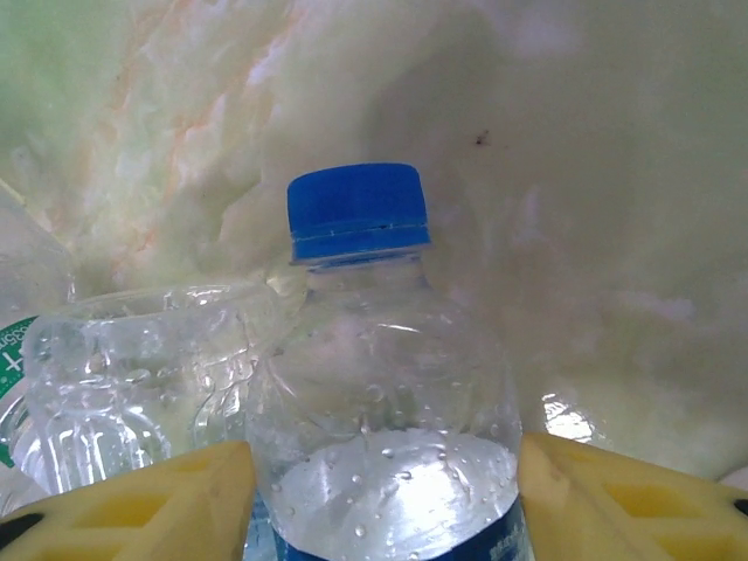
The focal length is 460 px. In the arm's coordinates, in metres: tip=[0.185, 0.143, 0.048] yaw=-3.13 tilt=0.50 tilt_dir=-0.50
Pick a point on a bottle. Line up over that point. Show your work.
Bottle: pixel (35, 263)
Where the gripper would land: (443, 387)
Offset right in the image ≈ -0.151 m
Offset up in the image ≈ 0.032 m
Image right, in the arm's axes = (cos(yaw), sin(yaw)) = (cos(-3.13), sin(-3.13)) = (-1.000, -0.012)
Image up, in the arm's axes = (-sin(yaw), cos(yaw)) = (0.012, -1.000)
Move = offset right × image right + offset up × image up = -0.151 × (-1.000, -0.012) + 0.032 × (0.012, -1.000) = (0.151, -0.030) m
Goal = tip + move = (0.185, 0.143) + (0.151, -0.030) = (0.336, 0.113) m
Distance to move = √(0.151² + (-0.030)²) = 0.154 m
Already lined up (within 0.02 m)? 0.154 ≥ 0.02, so no
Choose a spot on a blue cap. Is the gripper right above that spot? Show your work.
Blue cap: pixel (362, 207)
Where the gripper would land: (443, 387)
Offset right in the image ≈ -0.006 m
Offset up in the image ≈ 0.050 m
Image right, in the arm's axes = (cos(yaw), sin(yaw)) = (cos(-3.13), sin(-3.13)) = (-1.000, -0.012)
Image up, in the arm's axes = (-sin(yaw), cos(yaw)) = (0.012, -1.000)
Move = offset right × image right + offset up × image up = -0.006 × (-1.000, -0.012) + 0.050 × (0.012, -1.000) = (0.007, -0.050) m
Goal = tip + move = (0.185, 0.143) + (0.007, -0.050) = (0.192, 0.093) m
Distance to move = √(0.007² + (-0.050)²) = 0.050 m
Lined up (within 0.02 m)? 0.050 ≥ 0.02, so no
